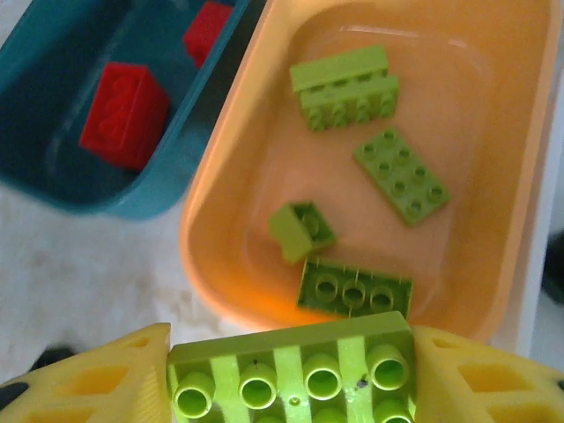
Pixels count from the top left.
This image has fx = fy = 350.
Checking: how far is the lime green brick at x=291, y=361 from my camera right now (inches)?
About 3.2 inches.
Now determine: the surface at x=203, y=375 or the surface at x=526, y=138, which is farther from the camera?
The surface at x=526, y=138.
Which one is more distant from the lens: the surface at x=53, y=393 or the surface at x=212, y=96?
The surface at x=212, y=96.
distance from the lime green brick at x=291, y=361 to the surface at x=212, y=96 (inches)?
About 7.7 inches.
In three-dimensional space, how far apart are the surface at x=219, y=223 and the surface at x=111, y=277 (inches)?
About 4.2 inches.
